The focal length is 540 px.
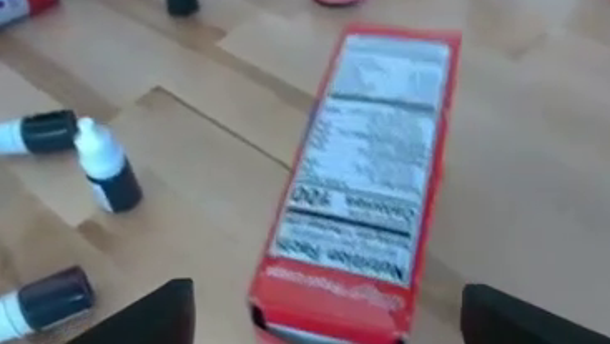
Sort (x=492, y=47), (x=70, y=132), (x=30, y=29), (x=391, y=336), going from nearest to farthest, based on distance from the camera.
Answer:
(x=391, y=336)
(x=70, y=132)
(x=492, y=47)
(x=30, y=29)

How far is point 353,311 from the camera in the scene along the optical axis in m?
0.127

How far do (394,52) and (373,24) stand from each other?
14.4 cm

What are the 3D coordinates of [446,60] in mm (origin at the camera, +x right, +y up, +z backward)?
(47, 37, -187)

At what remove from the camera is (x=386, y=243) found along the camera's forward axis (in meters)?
0.139

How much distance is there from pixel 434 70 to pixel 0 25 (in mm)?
289

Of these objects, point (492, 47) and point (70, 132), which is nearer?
point (70, 132)

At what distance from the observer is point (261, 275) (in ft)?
0.438

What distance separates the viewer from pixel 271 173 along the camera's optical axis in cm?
25.3

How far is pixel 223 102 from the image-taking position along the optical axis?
11.28 inches

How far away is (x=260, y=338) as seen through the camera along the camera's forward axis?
0.138 metres

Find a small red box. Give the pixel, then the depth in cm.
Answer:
(351, 205), 14.7 cm

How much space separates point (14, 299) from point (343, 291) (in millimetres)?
136

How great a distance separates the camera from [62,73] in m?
0.306

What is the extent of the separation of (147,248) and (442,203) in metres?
0.130

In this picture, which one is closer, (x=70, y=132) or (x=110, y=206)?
(x=110, y=206)

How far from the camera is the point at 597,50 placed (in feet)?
0.994

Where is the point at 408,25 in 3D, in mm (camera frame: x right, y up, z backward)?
(60, 85, -325)
